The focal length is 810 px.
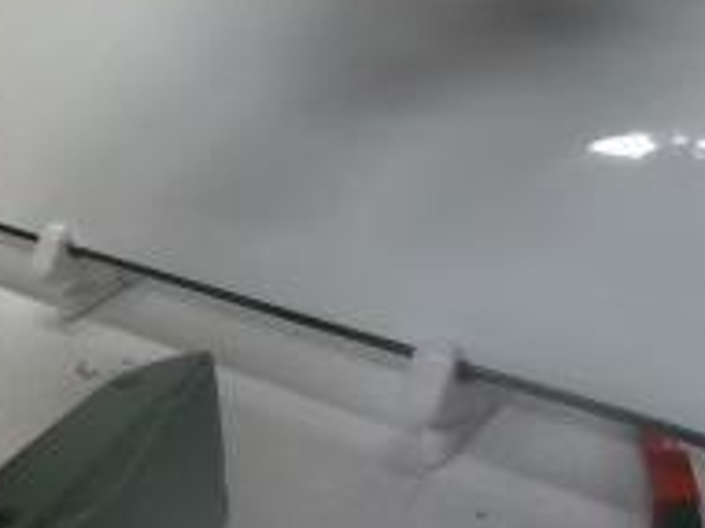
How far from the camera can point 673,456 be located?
180mm

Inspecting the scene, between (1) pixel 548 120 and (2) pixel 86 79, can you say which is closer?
(1) pixel 548 120

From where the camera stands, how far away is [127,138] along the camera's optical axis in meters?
0.30

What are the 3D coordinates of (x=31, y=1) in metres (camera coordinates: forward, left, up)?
(0.349, 0.122, 0.101)

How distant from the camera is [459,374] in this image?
8.21 inches

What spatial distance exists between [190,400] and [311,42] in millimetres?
189

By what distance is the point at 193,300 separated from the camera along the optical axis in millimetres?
316

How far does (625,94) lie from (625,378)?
0.230 feet

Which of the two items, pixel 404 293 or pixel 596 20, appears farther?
pixel 404 293

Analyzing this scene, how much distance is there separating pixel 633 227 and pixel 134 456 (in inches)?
5.70

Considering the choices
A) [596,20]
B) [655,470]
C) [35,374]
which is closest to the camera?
[655,470]

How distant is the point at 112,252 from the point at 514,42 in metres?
0.16

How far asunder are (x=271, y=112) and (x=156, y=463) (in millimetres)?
194

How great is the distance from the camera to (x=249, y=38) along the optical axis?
10.69 inches

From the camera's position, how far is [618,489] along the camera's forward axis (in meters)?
0.20

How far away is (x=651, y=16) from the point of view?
0.19 m

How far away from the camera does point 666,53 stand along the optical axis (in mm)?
189

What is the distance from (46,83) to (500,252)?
209 mm

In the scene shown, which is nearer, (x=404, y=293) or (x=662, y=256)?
(x=662, y=256)

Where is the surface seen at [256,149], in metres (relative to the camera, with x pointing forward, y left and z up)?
(0.263, 0.028, 0.035)

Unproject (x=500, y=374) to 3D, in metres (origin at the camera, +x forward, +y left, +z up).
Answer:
(0.201, -0.038, -0.028)

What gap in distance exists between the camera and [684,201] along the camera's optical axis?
0.18m

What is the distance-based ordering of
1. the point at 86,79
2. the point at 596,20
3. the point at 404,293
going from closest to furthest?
the point at 596,20, the point at 404,293, the point at 86,79
